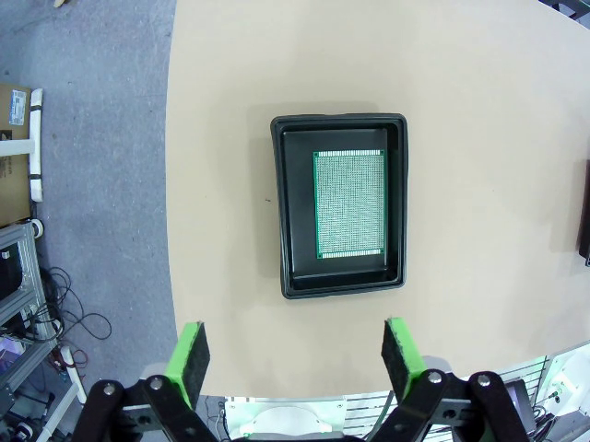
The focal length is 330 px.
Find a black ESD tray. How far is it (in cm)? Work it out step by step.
Position in the image: (300, 135)
Edges: (279, 208), (405, 199)
Apparent span = √((405 - 279)² + (208 - 199)²) = 126 px
True span ≈ 13.1 cm
Depth = focal length × true span / apparent span = 330 × 13.1 / 126 = 34.3 cm
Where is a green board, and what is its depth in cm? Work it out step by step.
Position in the image: (348, 177)
Edges: (349, 150), (351, 256)
Apparent span = √((351 - 349)² + (256 - 150)²) = 106 px
True span ≈ 11.9 cm
Depth = focal length × true span / apparent span = 330 × 11.9 / 106 = 37.0 cm
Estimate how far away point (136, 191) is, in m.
1.17
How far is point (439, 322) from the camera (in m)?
0.41
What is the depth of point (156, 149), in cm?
113.4
